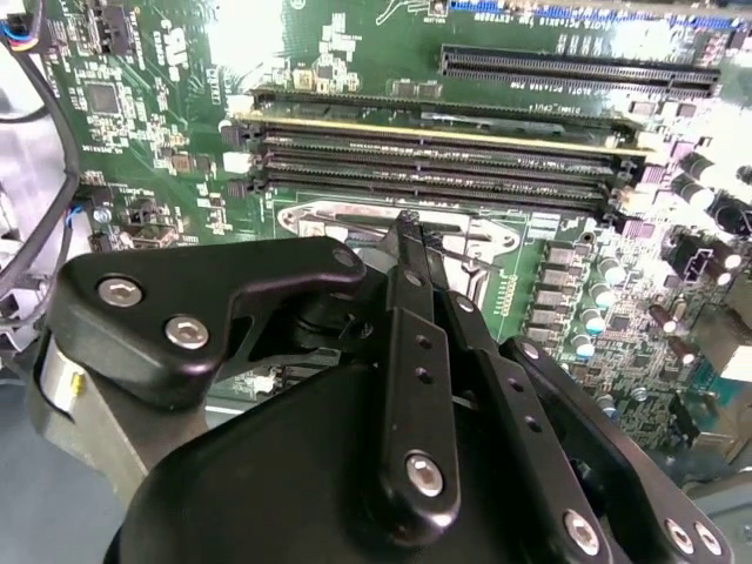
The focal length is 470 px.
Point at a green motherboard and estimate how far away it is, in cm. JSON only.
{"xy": [557, 135], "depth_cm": 14.9}
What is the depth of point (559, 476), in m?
0.07
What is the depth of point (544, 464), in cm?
7.4
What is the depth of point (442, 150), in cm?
17.6
